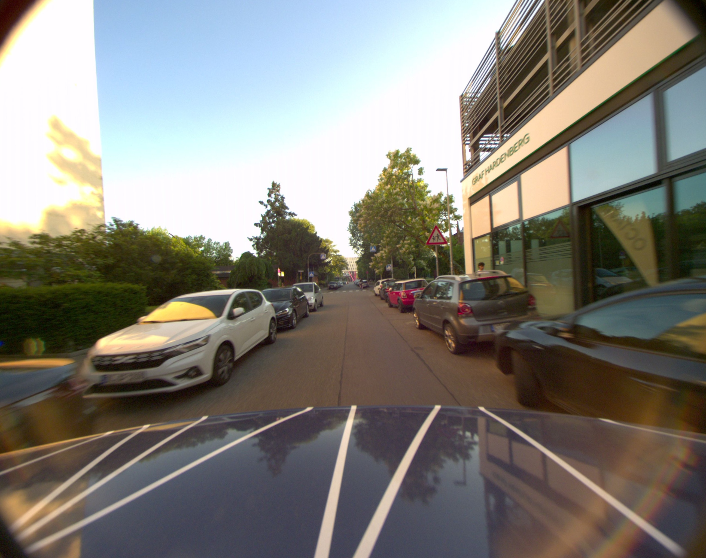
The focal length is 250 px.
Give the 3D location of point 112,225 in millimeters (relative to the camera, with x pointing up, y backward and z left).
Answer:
(2179, -9681, 9458)

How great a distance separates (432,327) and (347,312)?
7.41 meters

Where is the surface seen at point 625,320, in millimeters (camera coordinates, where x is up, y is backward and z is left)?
(-294, -1912, -2092)

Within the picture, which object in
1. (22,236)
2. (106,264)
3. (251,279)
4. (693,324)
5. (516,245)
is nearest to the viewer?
(693,324)

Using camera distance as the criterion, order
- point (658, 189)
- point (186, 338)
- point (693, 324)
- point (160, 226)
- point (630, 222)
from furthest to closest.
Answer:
point (160, 226) > point (630, 222) > point (658, 189) > point (186, 338) > point (693, 324)

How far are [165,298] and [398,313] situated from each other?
10249mm

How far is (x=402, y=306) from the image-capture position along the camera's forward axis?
10834 millimetres

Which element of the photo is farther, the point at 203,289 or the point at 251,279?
the point at 251,279

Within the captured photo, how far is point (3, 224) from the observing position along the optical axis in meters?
10.4

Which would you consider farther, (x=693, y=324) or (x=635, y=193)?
(x=635, y=193)

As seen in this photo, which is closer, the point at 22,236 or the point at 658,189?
the point at 658,189

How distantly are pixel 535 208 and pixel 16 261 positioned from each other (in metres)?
14.6

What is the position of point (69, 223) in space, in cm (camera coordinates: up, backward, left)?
(301, -1282, 1471)

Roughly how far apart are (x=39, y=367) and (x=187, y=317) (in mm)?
3643

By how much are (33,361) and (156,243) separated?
587 centimetres

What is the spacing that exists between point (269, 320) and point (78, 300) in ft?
14.6

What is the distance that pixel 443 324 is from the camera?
511 centimetres

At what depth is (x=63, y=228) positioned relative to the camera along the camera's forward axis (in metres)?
12.5

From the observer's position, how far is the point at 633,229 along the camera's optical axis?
509 cm

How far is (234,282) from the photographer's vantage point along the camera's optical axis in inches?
1428

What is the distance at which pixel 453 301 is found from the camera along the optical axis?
474 centimetres

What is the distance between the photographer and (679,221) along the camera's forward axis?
4.18m

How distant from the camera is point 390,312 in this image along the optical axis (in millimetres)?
12504
